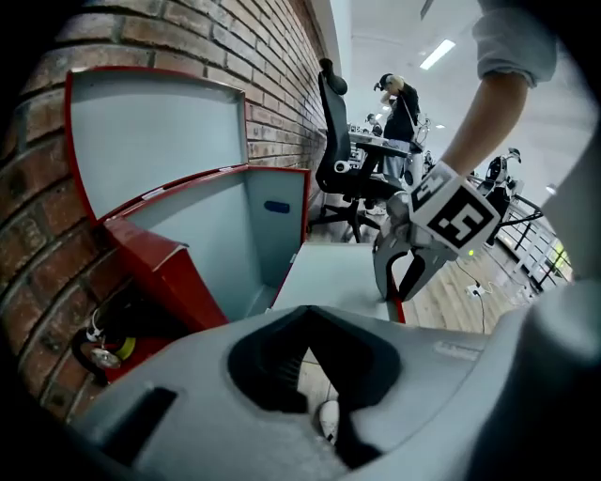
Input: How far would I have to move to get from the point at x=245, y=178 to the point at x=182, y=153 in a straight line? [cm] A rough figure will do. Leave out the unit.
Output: 19
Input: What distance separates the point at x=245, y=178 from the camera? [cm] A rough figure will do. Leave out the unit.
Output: 36
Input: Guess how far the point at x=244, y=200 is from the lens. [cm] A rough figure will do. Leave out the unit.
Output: 38
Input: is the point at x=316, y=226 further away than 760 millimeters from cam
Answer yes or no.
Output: yes
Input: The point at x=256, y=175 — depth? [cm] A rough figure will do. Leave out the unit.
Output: 35
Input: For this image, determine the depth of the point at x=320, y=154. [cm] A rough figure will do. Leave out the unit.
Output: 149
